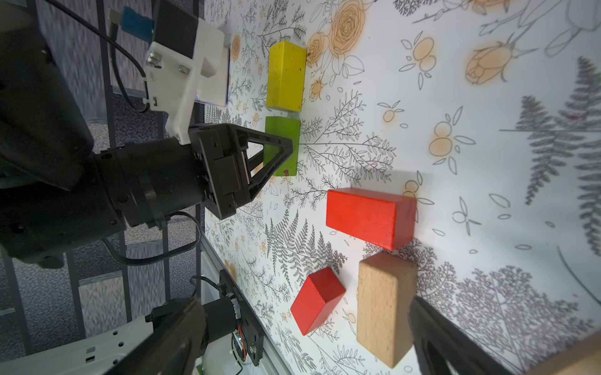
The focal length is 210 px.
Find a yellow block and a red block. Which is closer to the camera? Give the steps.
Yellow block: at (286, 55), depth ≈ 21.3 cm
Red block: at (374, 216), depth ≈ 13.9 cm
Compare the depths: 13.9 < 21.3
Answer: red block
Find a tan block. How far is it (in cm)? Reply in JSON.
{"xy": [387, 274], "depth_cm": 13.5}
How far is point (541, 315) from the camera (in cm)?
10.3
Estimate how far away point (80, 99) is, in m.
0.422
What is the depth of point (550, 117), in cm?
9.8
